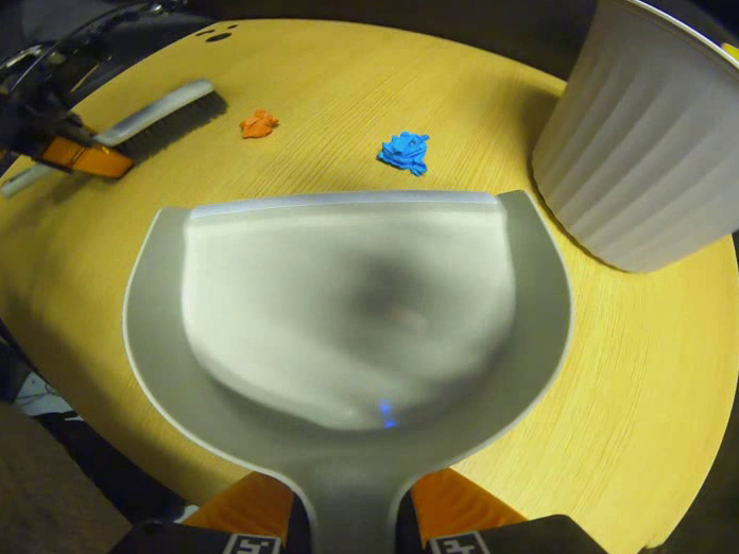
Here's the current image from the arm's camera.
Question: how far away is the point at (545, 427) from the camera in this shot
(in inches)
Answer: about 8.0 in

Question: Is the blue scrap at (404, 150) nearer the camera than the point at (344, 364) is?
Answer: no

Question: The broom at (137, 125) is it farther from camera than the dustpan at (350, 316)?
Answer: yes

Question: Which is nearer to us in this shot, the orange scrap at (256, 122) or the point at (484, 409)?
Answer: the point at (484, 409)

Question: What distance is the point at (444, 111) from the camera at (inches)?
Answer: about 13.3 in

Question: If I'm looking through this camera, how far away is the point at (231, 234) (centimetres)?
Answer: about 17.2 cm

